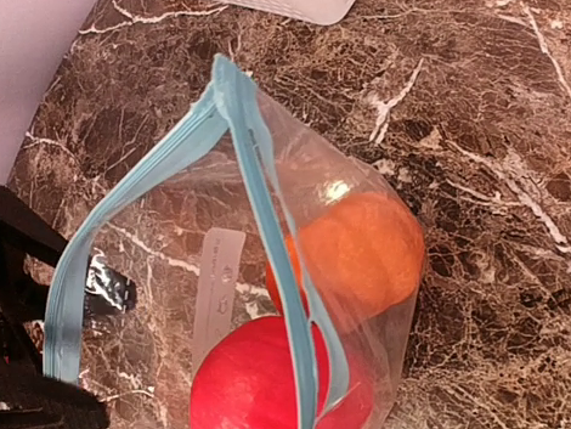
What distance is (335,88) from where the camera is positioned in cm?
28.8

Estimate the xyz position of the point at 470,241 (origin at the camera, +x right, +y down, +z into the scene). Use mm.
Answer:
(107, 15, 225)

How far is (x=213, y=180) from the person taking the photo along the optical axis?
32.3cm

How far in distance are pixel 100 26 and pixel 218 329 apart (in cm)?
42.6

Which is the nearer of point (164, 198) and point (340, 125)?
point (340, 125)

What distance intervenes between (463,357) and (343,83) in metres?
0.199

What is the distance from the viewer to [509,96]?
229mm

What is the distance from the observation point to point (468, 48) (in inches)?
9.74

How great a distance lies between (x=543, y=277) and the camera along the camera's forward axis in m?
0.200

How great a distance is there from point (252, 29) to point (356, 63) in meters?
0.110

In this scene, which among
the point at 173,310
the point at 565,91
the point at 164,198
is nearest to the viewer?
the point at 565,91

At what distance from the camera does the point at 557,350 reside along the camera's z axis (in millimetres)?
188

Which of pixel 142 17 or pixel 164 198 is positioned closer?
pixel 164 198

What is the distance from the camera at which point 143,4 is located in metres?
0.435

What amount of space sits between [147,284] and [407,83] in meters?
0.256

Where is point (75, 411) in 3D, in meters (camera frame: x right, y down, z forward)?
(-0.064, 0.058, 0.105)

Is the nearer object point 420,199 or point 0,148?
point 420,199

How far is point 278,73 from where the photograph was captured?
31.4 centimetres

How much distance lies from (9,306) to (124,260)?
18.7 centimetres

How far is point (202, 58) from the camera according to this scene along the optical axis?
360mm

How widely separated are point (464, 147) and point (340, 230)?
0.118 metres

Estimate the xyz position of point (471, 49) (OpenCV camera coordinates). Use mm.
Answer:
(124, -112, 246)

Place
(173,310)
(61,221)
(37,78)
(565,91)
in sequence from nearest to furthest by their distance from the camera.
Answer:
(565,91)
(173,310)
(61,221)
(37,78)
